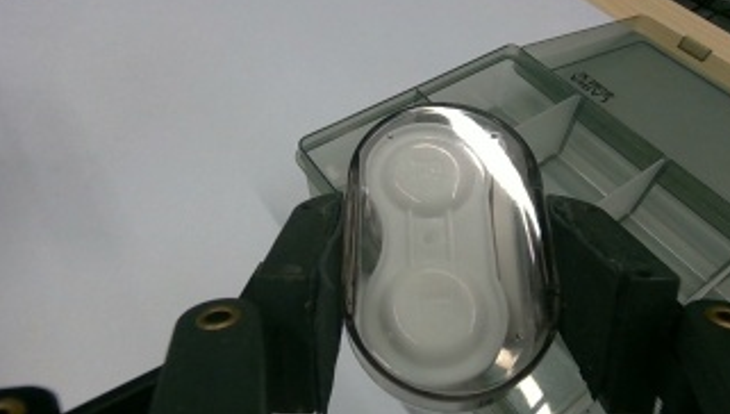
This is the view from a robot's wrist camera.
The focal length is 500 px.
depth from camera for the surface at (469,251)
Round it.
About 0.08 m
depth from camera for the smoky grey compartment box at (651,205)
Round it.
About 0.22 m
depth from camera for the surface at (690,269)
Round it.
About 0.21 m
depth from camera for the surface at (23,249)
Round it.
About 0.23 m
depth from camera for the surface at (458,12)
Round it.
About 0.34 m
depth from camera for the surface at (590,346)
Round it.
About 0.08 m
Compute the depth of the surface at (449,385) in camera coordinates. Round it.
About 0.08 m
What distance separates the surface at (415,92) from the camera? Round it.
About 0.23 m
